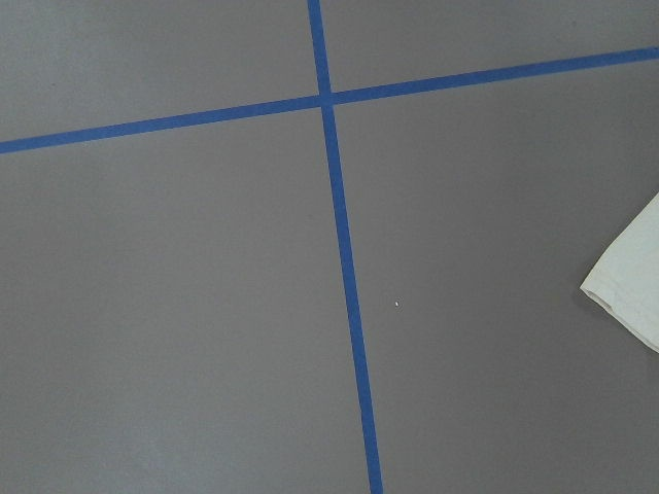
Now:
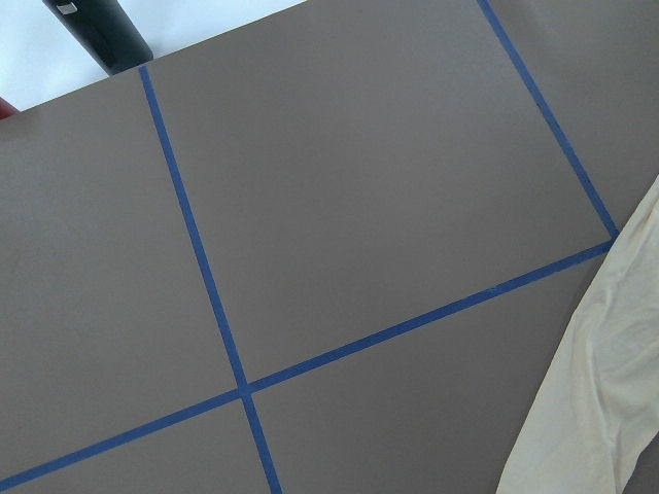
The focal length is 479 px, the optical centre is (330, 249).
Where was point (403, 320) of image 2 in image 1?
[537, 59]
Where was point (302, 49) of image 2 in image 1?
out of view
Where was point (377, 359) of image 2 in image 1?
[493, 98]
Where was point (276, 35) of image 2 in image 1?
out of view
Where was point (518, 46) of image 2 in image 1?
out of view
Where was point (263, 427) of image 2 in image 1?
[340, 145]
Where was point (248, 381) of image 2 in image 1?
[333, 89]
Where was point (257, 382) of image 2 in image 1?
[344, 93]
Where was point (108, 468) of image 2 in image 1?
[152, 152]
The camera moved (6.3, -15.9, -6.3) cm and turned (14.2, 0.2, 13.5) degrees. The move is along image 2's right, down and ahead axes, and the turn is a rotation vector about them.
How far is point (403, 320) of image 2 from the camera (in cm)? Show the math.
In image 1: (537, 59)
Lens distortion: small
With the camera's turn undone = (537, 59) rotated by (-14.2, -0.2, -13.5) degrees = (487, 147)
Parallax in y = 147 - 320 = -173 px
Pixels from centre = 147 - 249 = -102 px
Depth = (focal length * move down - pixels from centre * move ahead) / parallax = (479 * (-15.9) - (-102) * (-6.3)) / (-173) = (-7616.1 - 642.6) / (-173) = -8258.7 / (-173) = 47.7 cm
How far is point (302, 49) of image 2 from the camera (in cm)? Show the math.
In image 1: out of view, so can't triangulate
Estimated depth ≈ 56.1 cm
